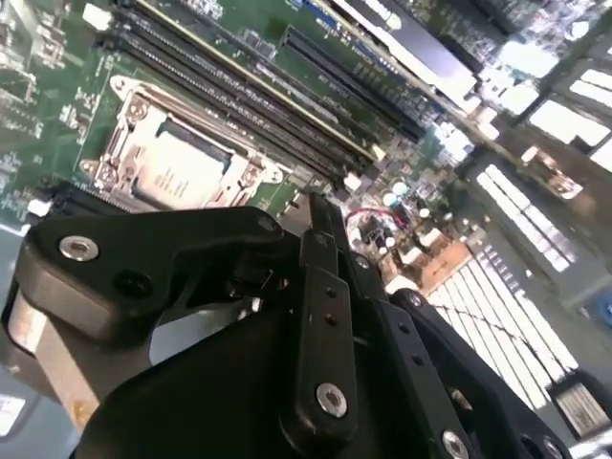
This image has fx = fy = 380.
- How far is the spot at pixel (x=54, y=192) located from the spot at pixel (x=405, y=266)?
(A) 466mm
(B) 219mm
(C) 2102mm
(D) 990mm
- (B) 219mm
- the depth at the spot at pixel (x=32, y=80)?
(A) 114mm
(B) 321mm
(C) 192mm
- (C) 192mm
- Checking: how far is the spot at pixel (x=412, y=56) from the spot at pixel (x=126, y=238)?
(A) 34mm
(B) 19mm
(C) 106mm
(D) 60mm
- (C) 106mm
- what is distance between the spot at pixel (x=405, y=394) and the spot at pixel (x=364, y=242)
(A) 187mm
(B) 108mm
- (A) 187mm
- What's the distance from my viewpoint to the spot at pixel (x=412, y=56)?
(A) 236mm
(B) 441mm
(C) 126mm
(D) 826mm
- (C) 126mm
